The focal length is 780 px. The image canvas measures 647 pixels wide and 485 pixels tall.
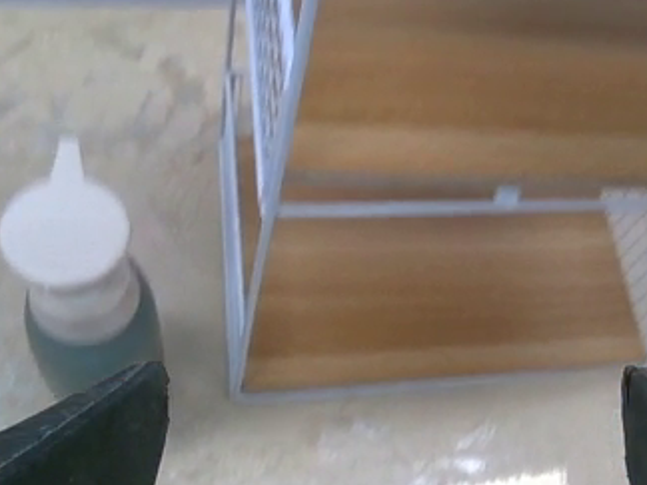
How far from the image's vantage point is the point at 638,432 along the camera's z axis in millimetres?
129

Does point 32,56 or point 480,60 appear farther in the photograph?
point 32,56

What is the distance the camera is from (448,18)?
13.32 inches

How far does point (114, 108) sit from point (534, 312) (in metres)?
0.336

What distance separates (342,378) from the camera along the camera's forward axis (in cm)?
50.2

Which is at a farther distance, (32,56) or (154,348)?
(32,56)

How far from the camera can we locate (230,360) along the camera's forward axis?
0.510 meters

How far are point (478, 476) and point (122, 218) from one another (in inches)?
11.94

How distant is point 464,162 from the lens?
30.4 cm

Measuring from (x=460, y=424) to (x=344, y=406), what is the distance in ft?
0.261

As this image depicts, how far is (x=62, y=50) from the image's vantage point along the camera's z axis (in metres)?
0.606

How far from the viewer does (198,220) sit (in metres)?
0.559

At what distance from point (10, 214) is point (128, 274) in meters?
0.059

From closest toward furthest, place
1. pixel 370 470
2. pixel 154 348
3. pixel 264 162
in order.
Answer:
pixel 264 162 < pixel 154 348 < pixel 370 470

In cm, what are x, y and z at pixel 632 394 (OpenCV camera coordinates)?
(5.5, 2.7, 13.3)

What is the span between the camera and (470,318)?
53.3 centimetres

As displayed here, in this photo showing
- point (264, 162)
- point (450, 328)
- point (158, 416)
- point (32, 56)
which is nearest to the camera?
point (158, 416)

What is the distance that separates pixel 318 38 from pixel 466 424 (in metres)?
0.300

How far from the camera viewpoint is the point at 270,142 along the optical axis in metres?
0.289

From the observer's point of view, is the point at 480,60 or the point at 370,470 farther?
the point at 370,470

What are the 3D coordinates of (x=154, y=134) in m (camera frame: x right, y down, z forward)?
(-0.119, -0.077, 0.584)

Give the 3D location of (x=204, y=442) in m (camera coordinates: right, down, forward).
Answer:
(-0.071, 0.123, 0.490)

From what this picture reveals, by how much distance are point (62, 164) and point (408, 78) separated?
0.143 meters
